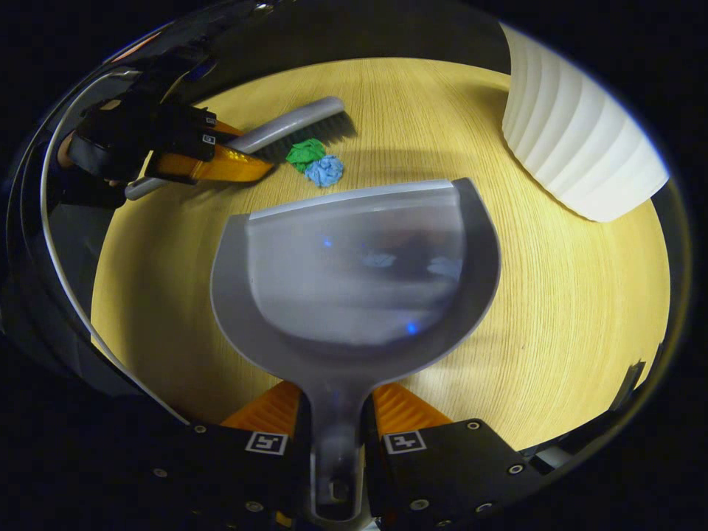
Question: What's the depth of the dustpan @ (x=355, y=273) in this frame, in centimetres? Reply in plain English.
Answer: The dustpan @ (x=355, y=273) lies at roughly 16.8 centimeters from the camera.

Question: From where the camera is, is the spot at pixel (x=444, y=248) the more distant one compared to the blue scrap @ (x=325, y=170)? Answer yes or no.
Answer: No

Question: The spot at pixel (x=271, y=95) is less than 68 centimeters from camera, true? Answer yes or no.
Answer: Yes

Question: Estimate the camera's range to the spot at pixel (x=390, y=127). (Unit: centimetres) Reply in plain English.
Answer: The spot at pixel (x=390, y=127) sits 21.9 centimeters from the camera.

Question: I'd like the distance from the camera to the spot at pixel (x=369, y=427). (Unit: centimetres) Reply in plain English.
Answer: The estimated depth of the spot at pixel (x=369, y=427) from the camera is 7.9 centimeters.

Question: What's the depth of the spot at pixel (x=379, y=272) in this frame, in centimetres? Reply in plain English.
Answer: The spot at pixel (x=379, y=272) has a depth from the camera of 16.5 centimeters.

Question: Is it the spot at pixel (x=149, y=307) or the spot at pixel (x=209, y=373) that's farther from the camera? Reply in plain English.
Answer: Of the spot at pixel (x=149, y=307) and the spot at pixel (x=209, y=373), the more remote from the camera is the spot at pixel (x=149, y=307).

Question: From the blue scrap @ (x=325, y=170), how far is the dustpan @ (x=355, y=273), in centimetres? Reply in plain English.
Answer: The direct distance between the blue scrap @ (x=325, y=170) and the dustpan @ (x=355, y=273) works out to 11.5 centimeters.

